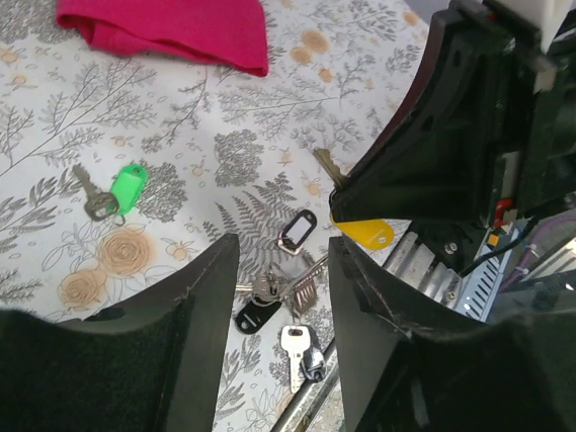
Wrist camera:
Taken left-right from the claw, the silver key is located 0.7 cm to the right.
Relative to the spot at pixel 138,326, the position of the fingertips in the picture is higher.
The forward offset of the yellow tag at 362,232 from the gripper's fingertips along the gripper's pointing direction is 5.8 cm.
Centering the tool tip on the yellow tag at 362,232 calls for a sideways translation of 4.9 cm to the right.
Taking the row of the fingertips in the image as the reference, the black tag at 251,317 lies below it.
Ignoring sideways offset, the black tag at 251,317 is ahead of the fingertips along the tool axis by 5.2 cm.
